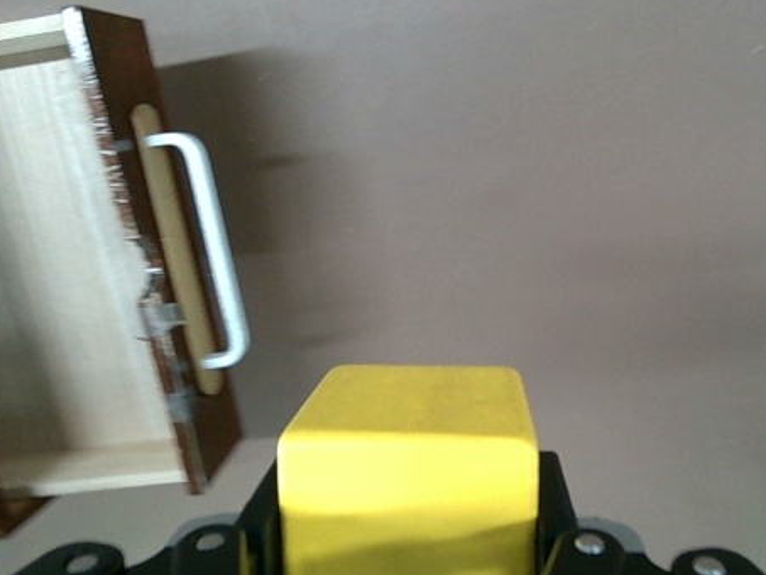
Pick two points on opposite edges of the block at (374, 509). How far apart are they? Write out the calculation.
Actual span ≈ 4.8 cm
Edges: (281, 509), (536, 509)
Span in the image = 536 - 281 = 255 px
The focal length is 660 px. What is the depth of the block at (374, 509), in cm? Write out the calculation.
Distance = focal length * actual span / span in the image = 660 * 4.8 / 255 = 12.4 cm
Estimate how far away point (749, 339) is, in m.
0.574
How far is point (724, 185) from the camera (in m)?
0.545
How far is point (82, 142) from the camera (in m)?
0.464
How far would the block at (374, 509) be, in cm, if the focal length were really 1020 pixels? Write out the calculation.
Distance = focal length * actual span / span in the image = 1020 * 4.8 / 255 = 19.2 cm
